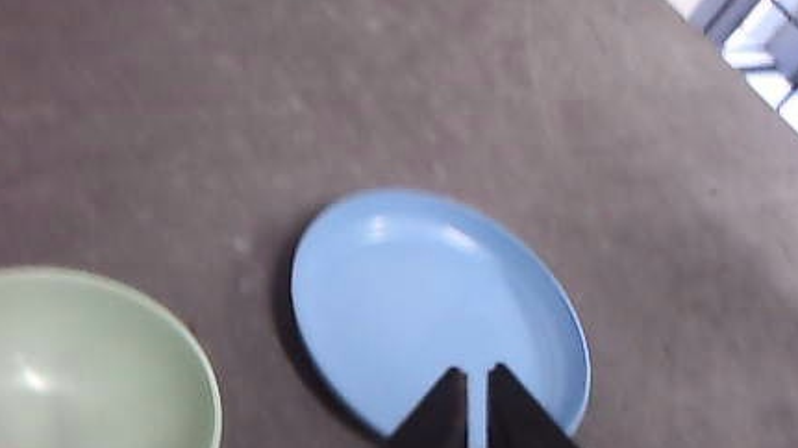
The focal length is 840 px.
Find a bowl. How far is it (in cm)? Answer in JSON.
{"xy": [41, 421], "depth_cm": 37.9}
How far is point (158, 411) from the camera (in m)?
0.39
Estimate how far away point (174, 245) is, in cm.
48.1
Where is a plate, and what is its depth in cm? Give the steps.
Pixel: (437, 310)
Edge pixels: (292, 268), (590, 384)
Size in the image = √((590 − 292)² + (384 − 268)²) = 320 px
Actual size ≈ 19.8 cm
Depth = focal length × actual size ÷ size in the image = 840 × 19.8 ÷ 320 = 52.0 cm
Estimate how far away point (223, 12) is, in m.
0.66
